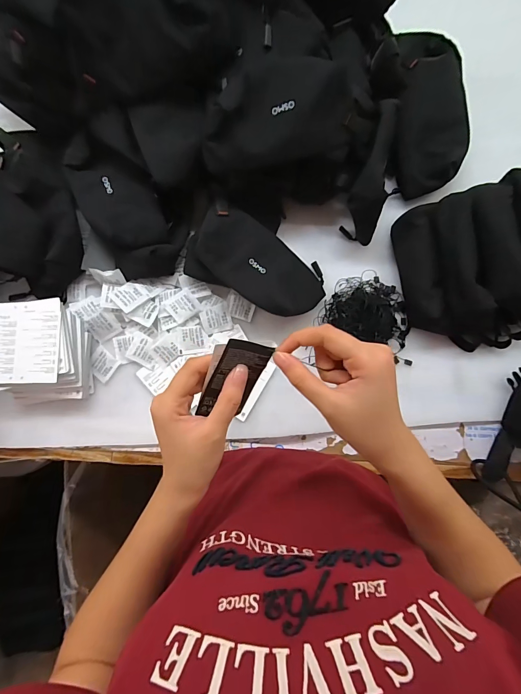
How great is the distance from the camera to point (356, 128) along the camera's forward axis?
41.5cm

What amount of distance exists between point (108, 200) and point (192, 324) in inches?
7.67

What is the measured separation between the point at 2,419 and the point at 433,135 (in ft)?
2.315

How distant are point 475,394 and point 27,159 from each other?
0.685 metres

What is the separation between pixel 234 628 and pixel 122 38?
56.4cm

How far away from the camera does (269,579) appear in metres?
0.231

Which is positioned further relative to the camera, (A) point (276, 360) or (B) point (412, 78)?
(B) point (412, 78)

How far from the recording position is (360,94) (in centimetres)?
41.0

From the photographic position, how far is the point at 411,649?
0.190 m

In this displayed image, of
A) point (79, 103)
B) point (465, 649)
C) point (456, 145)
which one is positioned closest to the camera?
point (465, 649)

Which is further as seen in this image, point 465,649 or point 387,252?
point 387,252

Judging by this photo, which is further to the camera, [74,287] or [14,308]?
[74,287]

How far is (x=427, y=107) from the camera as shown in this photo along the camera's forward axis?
1.524 ft

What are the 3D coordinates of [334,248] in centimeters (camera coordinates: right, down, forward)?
(10.9, -14.5, 49.4)

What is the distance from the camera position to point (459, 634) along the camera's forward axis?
19.7cm

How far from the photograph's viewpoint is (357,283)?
459 millimetres

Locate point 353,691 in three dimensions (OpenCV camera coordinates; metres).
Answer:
(0.049, 0.183, 0.179)

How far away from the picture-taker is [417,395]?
473 mm

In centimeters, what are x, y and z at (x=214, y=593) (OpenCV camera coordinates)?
(-3.0, 16.2, 22.2)

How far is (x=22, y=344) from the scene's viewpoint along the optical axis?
16.75 inches

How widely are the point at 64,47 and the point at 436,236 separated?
484mm

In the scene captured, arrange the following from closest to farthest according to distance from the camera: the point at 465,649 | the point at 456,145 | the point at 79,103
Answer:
the point at 465,649 → the point at 79,103 → the point at 456,145

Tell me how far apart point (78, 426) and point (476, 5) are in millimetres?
895
